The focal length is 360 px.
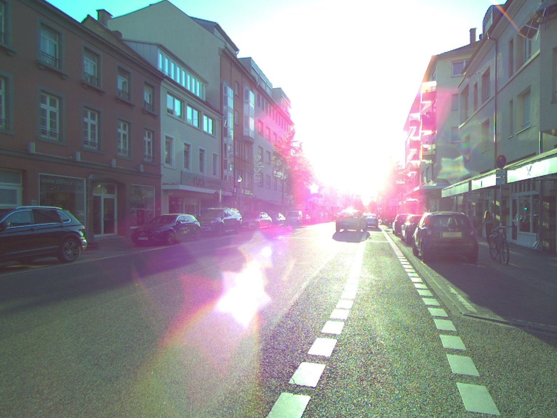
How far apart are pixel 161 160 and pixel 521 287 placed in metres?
22.1

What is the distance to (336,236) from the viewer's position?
745 inches

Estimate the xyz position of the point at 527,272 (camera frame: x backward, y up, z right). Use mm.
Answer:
(-8569, -1513, 6185)

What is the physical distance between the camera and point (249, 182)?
4161 cm

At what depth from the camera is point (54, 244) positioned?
1088 centimetres

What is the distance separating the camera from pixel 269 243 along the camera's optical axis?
14.5 meters

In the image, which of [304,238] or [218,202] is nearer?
[304,238]

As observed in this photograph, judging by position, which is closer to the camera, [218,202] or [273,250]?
[273,250]

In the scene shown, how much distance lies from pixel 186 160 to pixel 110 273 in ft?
67.5

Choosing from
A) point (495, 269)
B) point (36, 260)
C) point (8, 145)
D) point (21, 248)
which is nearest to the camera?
point (495, 269)

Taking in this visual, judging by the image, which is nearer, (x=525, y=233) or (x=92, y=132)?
(x=525, y=233)

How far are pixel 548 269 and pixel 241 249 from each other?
908 centimetres

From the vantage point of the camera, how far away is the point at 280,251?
12108 millimetres

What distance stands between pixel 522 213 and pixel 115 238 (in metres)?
19.4

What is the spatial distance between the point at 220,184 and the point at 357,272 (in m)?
23.4

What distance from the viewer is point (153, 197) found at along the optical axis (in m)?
23.6

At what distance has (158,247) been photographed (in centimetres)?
1429

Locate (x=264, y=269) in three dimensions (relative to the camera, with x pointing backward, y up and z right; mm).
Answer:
(-8876, -1430, -342)

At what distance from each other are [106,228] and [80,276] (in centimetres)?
1406

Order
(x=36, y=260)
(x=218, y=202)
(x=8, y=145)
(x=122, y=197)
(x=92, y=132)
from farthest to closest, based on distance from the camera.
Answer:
(x=218, y=202) → (x=122, y=197) → (x=92, y=132) → (x=8, y=145) → (x=36, y=260)

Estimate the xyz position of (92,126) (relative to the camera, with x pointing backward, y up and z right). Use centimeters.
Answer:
(-1895, 401, -940)

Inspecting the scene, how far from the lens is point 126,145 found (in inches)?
837

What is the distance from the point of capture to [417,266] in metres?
9.80
